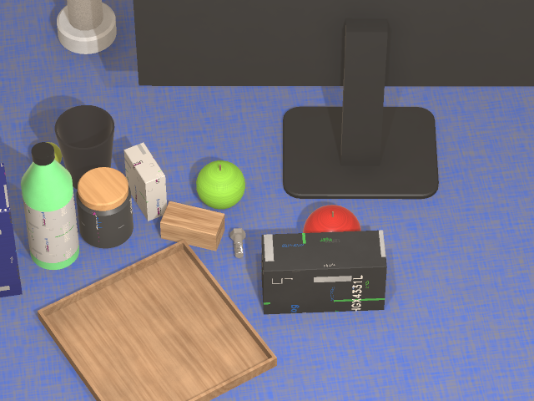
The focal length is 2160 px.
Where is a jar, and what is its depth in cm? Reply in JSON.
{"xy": [104, 207], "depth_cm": 291.4}
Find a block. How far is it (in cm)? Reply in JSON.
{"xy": [193, 225], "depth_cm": 296.3}
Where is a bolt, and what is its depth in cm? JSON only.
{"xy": [238, 241], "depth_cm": 297.3}
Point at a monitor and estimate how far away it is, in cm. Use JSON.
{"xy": [350, 60], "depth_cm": 290.2}
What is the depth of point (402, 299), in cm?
292.7
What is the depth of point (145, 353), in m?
2.87
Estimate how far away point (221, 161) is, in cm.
300.8
